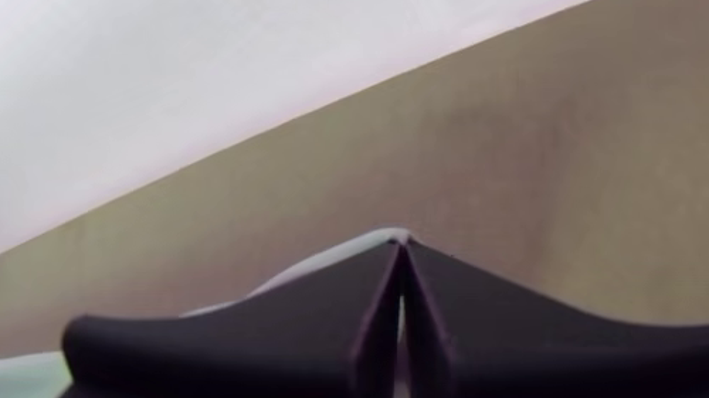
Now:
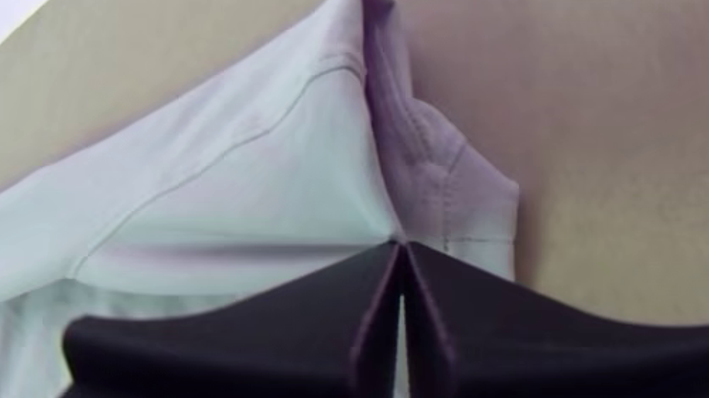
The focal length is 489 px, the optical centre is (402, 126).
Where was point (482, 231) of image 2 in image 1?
out of view
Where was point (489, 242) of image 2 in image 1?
out of view
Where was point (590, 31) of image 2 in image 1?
out of view
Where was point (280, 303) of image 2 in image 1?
on the gripper
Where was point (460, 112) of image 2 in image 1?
out of view
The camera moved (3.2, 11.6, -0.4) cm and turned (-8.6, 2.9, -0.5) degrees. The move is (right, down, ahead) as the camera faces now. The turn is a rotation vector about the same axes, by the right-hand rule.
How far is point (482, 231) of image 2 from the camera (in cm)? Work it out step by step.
In image 1: out of view, so can't triangulate
Depth by eye ≈ 13.6 cm
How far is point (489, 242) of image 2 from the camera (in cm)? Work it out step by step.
In image 1: out of view, so can't triangulate
Depth by eye ≈ 13.5 cm
